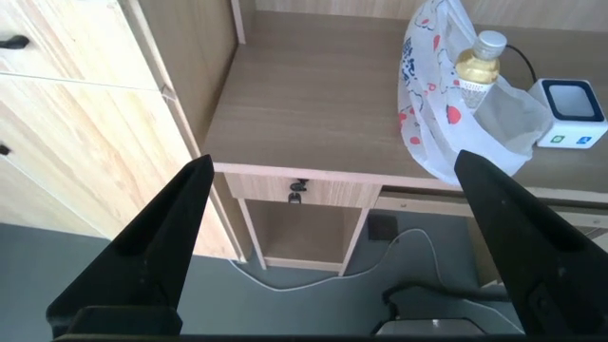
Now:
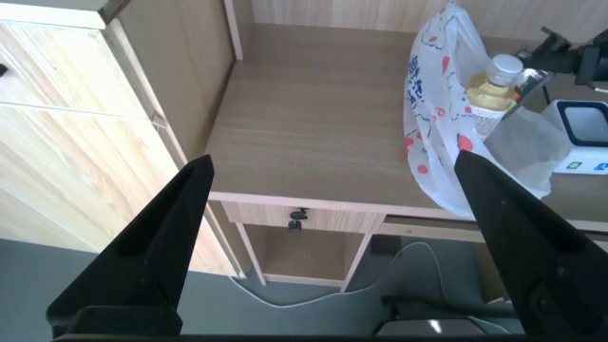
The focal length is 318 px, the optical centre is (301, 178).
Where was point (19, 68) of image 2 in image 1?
[40, 40]
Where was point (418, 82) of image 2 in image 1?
[411, 60]
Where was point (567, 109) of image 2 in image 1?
[551, 87]
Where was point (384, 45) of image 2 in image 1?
[380, 31]
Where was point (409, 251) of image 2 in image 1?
[406, 238]
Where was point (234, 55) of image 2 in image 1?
[236, 40]
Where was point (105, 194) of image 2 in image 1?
[114, 171]
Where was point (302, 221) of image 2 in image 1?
[302, 194]
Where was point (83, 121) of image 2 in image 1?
[96, 93]
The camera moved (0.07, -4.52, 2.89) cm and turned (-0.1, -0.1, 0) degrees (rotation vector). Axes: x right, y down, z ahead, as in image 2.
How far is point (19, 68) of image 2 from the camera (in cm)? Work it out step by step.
Match in image 1: (40, 40)
Lens distortion: small
With the camera's turn undone = (40, 40) rotated by (0.1, 0.1, 0) degrees = (41, 40)
Disparity in y = 40 − 68 = -28 px
Pixels from centre = 40 − 178 = -138 px
Depth = (focal length × move down − pixels from centre × move ahead) / disparity = (318 × (-4.52) − (-138) × 2.89) / (-28) = (-1437.36 − (-398.82)) / (-28) = -1038.54 / (-28) = 37.1 cm
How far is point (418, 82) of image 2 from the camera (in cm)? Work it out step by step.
Match in image 1: (411, 60)
Lens distortion: small
With the camera's turn undone = (411, 60) rotated by (0.1, 0.1, 0) degrees = (412, 59)
Disparity in y = 59 − 82 = -23 px
Pixels from centre = 59 − 178 = -119 px
Depth = (focal length × move down − pixels from centre × move ahead) / disparity = (318 × (-4.52) − (-119) × 2.89) / (-23) = (-1437.36 − (-343.91)) / (-23) = -1093.45 / (-23) = 47.5 cm
